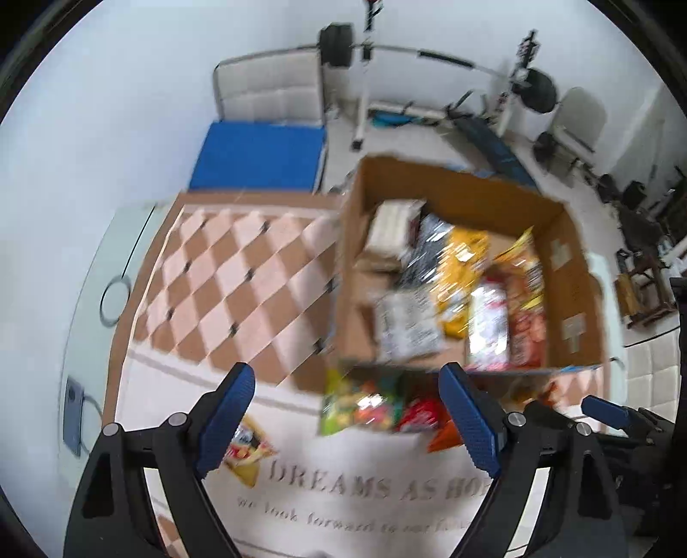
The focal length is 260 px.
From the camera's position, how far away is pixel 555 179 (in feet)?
4.941

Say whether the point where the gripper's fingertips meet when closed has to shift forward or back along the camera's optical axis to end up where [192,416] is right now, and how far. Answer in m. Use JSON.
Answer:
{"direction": "back", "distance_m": 0.060}

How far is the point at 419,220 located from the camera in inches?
13.60

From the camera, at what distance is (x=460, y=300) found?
0.306 meters

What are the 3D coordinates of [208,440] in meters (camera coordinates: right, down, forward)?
(-0.044, 0.047, 0.066)

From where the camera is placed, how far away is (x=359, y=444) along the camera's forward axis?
0.900 ft

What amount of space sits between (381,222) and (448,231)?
93 mm

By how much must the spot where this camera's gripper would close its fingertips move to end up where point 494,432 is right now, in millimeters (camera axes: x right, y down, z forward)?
(46, 9, -66)

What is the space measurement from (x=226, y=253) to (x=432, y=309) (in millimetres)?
303

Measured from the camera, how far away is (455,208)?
35.8 centimetres

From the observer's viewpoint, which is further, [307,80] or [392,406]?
[307,80]

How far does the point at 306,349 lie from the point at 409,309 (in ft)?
0.439

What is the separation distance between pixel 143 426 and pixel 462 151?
6.795 ft

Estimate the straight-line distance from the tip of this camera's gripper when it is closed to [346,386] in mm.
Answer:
170

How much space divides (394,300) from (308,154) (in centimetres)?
67.4

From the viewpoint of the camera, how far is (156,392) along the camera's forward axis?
0.287 metres

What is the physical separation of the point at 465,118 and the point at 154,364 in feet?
6.586

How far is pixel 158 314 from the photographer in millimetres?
334

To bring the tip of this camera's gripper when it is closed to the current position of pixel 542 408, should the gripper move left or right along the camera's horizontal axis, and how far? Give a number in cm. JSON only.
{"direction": "right", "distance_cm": 13.2}

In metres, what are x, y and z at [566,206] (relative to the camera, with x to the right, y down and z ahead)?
(0.341, -0.131, 0.288)

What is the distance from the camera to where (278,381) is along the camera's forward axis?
304 millimetres

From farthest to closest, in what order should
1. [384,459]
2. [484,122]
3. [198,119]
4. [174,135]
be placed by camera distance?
[484,122] → [198,119] → [174,135] → [384,459]

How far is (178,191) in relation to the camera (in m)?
0.661

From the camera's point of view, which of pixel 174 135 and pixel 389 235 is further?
pixel 174 135

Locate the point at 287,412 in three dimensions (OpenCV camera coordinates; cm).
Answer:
(-7.0, 14.6, 28.9)

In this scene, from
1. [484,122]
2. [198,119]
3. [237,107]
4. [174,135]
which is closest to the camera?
[174,135]

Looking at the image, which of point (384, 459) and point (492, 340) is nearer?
point (384, 459)
